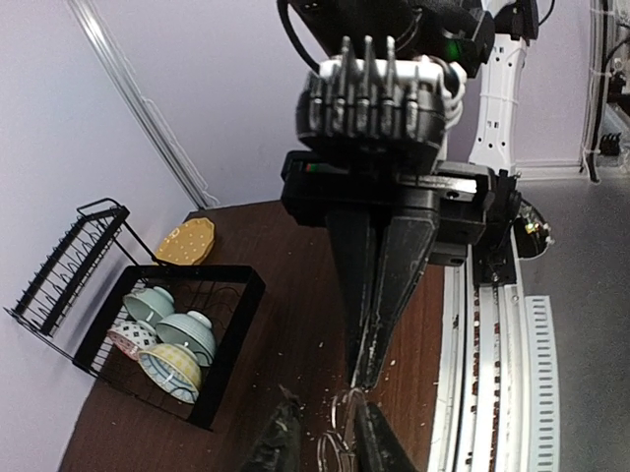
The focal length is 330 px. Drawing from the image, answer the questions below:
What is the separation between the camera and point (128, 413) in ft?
1.65

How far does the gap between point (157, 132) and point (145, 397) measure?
25.95 inches

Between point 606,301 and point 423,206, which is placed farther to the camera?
point 606,301

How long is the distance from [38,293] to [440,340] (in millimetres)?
738

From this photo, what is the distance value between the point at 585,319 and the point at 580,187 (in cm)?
29.9

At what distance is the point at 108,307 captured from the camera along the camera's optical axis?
2.117 feet

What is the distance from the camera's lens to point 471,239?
162 mm

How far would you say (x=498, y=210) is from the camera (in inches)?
16.06

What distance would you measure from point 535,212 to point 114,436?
0.89m

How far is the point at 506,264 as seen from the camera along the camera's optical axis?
1.538 ft

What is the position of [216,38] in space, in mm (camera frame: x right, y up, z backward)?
(-225, 426, -568)

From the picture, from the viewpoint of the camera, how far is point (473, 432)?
33.5 cm

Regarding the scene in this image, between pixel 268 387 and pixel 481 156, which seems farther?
pixel 268 387

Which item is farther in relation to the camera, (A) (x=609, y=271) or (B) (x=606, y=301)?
(A) (x=609, y=271)

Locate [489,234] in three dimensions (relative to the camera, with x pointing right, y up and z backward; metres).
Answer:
(0.257, 0.017, -0.473)

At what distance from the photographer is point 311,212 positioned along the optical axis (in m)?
0.15

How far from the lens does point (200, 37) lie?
572 millimetres
